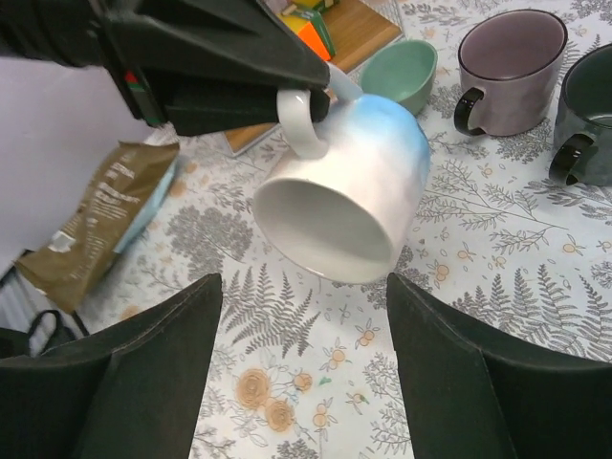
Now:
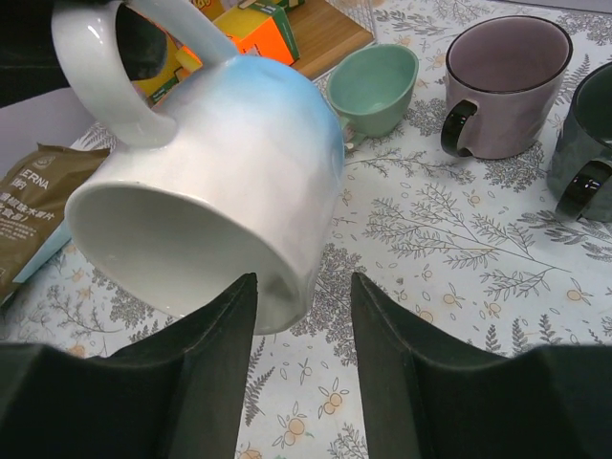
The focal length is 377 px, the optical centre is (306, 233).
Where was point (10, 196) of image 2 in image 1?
[105, 185]
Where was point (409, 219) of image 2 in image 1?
[431, 190]
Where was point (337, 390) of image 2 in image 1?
[370, 328]
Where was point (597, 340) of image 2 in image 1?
[585, 284]
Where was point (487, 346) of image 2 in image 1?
[493, 291]
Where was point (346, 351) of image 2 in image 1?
[377, 298]
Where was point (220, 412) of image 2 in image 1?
on the gripper
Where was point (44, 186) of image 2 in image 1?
[131, 176]
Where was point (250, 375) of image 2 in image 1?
[300, 318]
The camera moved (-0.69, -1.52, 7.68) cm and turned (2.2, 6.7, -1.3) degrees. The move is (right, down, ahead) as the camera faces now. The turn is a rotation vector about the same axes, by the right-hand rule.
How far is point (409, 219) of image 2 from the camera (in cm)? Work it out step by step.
In image 1: (431, 190)
Lens distortion: small
Without the rotation = (431, 190) rotated by (-2.2, -6.7, 1.3) degrees = (384, 208)
Shift in x = 384 - 409 = -25 px
Pixels from centre = 384 - 306 = 78 px
Depth = (focal length * move right - pixels from centre * move ahead) / shift = (377 * (-0.69) - 78 * 7.68) / (-25) = (-260.13 - 599.04) / (-25) = -859.17 / (-25) = 34.4 cm
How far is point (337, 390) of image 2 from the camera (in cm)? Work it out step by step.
In image 1: (370, 328)
Lens distortion: small
Without the rotation = (370, 328) rotated by (-2.2, -6.7, 1.3) degrees = (323, 343)
Shift in y = 343 - 390 = -47 px
Pixels from centre = 343 - 233 = 110 px
Depth = (focal length * move down - pixels from centre * move ahead) / shift = (377 * (-1.52) - 110 * 7.68) / (-47) = (-573.04 - 844.8) / (-47) = -1417.84 / (-47) = 30.2 cm
